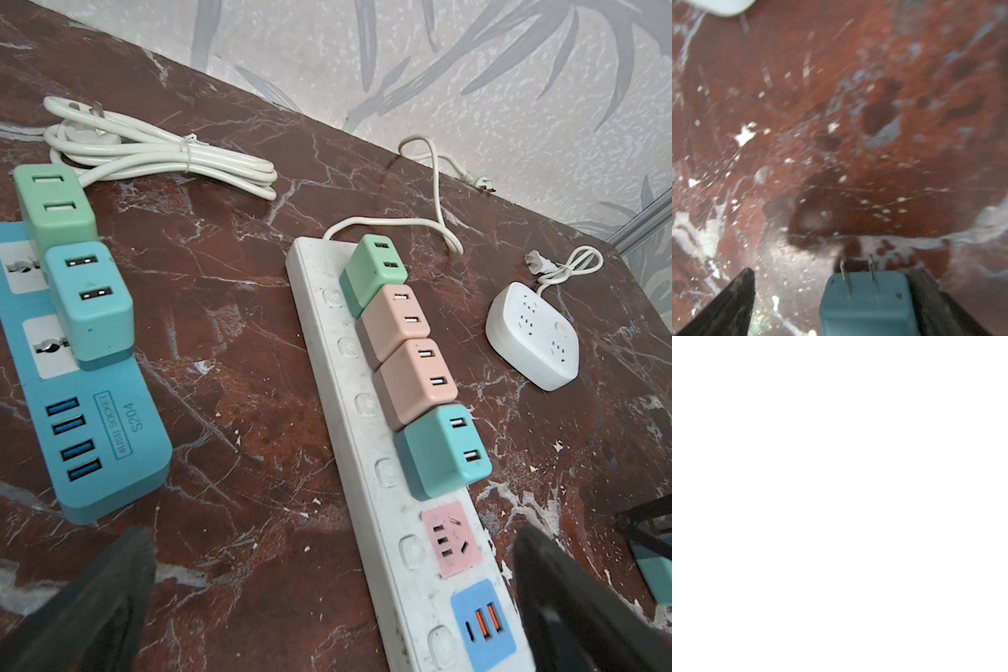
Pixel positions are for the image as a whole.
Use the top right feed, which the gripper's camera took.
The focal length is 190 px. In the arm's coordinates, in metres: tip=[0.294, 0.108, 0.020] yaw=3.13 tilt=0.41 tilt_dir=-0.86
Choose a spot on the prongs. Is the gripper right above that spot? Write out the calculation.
Prongs: pixel (873, 276)
Spot straight below the gripper: (830, 271)
Error right in the image ≈ 0.022 m
Error up in the image ≈ 0.002 m
Image right, in the arm's axes = (cos(yaw), sin(yaw)) = (cos(3.13), sin(3.13)) = (-1.000, 0.012)
Image up, in the arm's axes = (-sin(yaw), cos(yaw)) = (-0.012, -1.000)
Move = error right × image right + error up × image up = 0.022 × (-1.000, 0.012) + 0.002 × (-0.012, -1.000) = (-0.022, -0.002) m
New position = tip + move = (0.294, 0.108) + (-0.022, -0.002) = (0.272, 0.106) m
Distance to move = √((-0.022)² + (-0.002)²) = 0.022 m
Lined up (within 0.02 m)? 0.022 ≥ 0.02, so no
